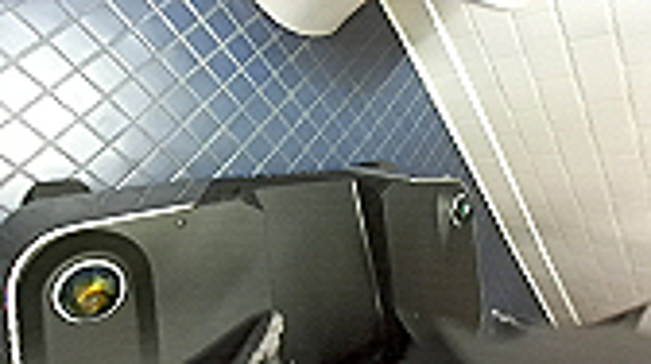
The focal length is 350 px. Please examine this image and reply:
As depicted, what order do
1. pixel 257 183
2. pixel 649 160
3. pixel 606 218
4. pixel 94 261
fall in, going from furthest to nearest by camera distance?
pixel 606 218, pixel 649 160, pixel 257 183, pixel 94 261

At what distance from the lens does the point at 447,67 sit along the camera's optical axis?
80.4cm

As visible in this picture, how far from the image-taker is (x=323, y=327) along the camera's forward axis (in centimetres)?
46.5

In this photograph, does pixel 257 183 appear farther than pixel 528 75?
No

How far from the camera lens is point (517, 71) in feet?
2.21

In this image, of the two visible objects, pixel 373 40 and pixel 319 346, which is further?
pixel 373 40

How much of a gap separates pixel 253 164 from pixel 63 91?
1.027 feet

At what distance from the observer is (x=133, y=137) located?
0.56m

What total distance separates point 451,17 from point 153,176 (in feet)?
2.08

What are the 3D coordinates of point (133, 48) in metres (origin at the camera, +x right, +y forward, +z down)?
(-0.301, 0.556, -0.231)

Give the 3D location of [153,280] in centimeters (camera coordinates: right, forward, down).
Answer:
(-15.6, 32.2, 8.3)

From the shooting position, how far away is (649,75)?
20.52 inches

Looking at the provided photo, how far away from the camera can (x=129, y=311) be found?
309 millimetres

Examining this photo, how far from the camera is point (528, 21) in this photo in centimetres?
61.4

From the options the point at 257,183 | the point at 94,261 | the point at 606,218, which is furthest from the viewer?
the point at 606,218

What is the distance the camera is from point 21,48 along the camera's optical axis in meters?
0.48

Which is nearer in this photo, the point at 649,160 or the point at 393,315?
the point at 393,315

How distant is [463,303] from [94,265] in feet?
1.81

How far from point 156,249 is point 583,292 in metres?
1.18

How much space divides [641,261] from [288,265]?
0.85 meters

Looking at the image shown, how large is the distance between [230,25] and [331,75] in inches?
9.23

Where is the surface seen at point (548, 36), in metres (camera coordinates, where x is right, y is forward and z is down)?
(0.408, 0.619, -0.279)

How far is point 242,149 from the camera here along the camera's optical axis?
65.8 centimetres
